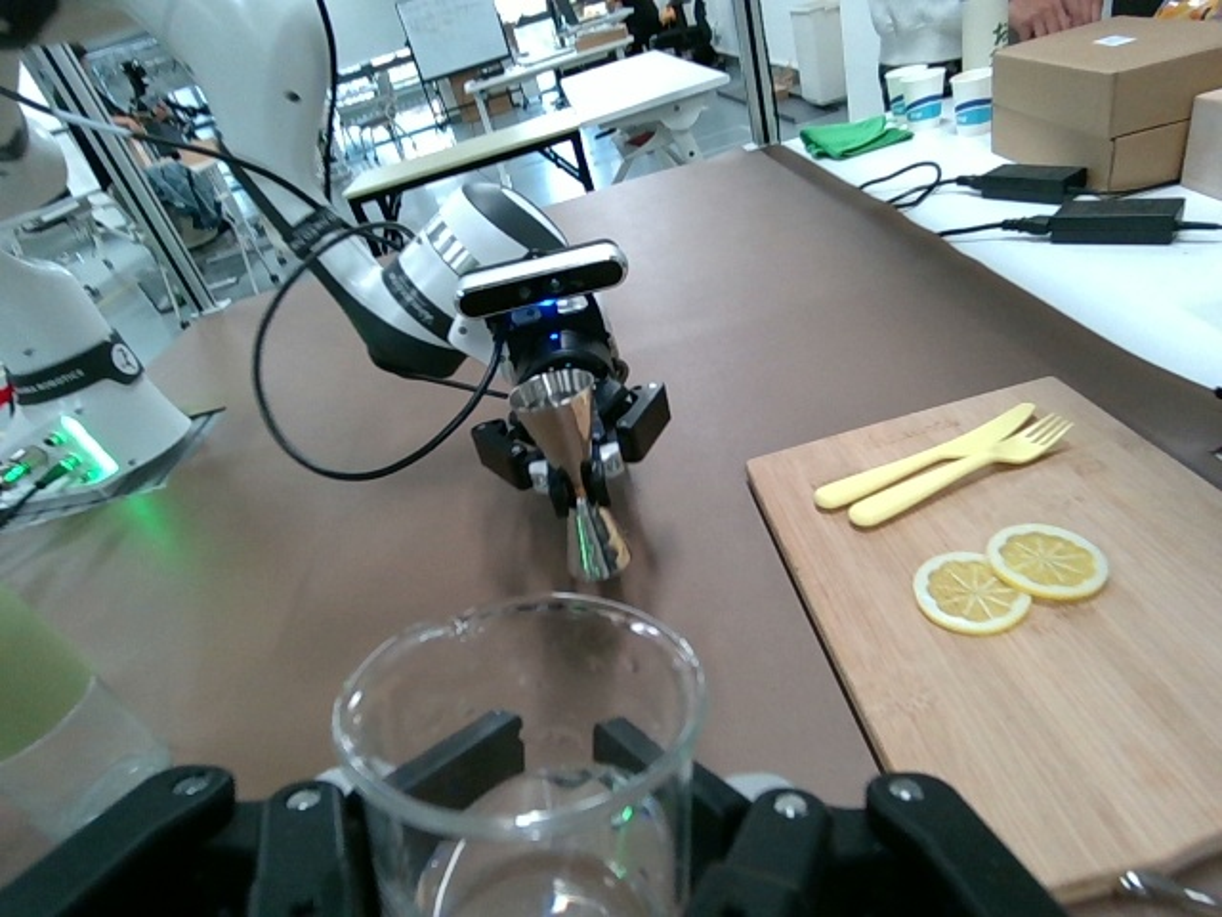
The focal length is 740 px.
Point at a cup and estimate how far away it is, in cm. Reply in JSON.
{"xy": [489, 726], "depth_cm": 14.2}
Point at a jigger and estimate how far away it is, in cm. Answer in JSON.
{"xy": [554, 402], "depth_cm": 38.0}
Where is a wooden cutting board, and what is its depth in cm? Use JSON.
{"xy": [1072, 725], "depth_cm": 32.5}
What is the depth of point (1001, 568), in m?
0.398
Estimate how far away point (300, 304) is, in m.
1.322
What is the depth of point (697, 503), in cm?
55.6
